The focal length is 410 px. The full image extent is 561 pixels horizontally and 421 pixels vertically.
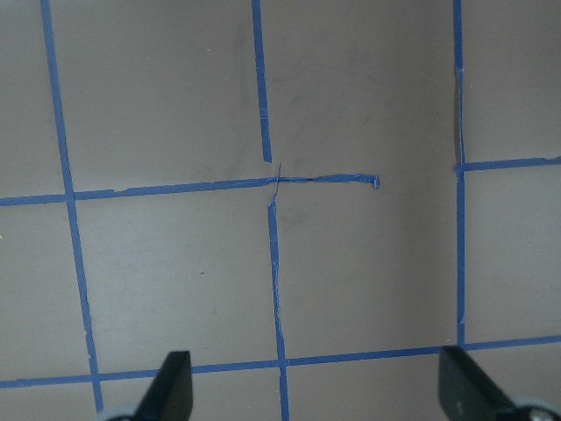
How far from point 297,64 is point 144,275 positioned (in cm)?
32.1

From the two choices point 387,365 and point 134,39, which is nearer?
point 134,39

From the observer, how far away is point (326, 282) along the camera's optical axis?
522 millimetres

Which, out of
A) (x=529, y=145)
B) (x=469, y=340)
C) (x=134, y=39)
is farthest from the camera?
(x=469, y=340)

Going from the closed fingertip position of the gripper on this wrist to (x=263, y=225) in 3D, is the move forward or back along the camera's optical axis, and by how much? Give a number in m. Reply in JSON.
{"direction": "forward", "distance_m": 0.349}

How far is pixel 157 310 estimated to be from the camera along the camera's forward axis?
1.709ft

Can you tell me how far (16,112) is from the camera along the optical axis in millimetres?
481

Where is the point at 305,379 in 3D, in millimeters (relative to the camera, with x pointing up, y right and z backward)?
(-222, 32, -540)

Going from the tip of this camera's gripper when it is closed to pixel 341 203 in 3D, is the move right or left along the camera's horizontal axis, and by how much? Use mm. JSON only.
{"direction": "right", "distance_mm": 62}

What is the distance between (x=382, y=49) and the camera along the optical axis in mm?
482

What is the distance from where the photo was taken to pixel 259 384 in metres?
0.54

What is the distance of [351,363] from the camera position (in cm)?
53.9

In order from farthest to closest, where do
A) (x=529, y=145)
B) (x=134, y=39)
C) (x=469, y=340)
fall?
(x=469, y=340)
(x=529, y=145)
(x=134, y=39)

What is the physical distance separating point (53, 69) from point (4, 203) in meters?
0.17

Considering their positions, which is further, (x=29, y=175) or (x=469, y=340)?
(x=469, y=340)

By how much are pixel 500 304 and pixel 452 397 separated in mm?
465

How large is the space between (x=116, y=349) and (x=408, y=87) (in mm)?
494

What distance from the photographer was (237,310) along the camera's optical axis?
524mm

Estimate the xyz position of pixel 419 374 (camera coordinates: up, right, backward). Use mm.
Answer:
(-218, 184, -544)

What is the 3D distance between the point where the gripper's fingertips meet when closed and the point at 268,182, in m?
0.35

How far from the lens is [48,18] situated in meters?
0.47

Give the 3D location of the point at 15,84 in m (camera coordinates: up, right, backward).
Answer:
(0.150, -0.313, -0.477)

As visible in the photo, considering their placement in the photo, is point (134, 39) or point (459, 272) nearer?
point (134, 39)

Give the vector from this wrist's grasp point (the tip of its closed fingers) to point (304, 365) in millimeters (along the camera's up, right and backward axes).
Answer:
(-145, 18, -377)

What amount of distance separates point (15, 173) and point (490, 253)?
600 mm

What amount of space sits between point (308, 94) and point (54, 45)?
0.990 feet

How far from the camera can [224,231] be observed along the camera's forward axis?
0.51 meters
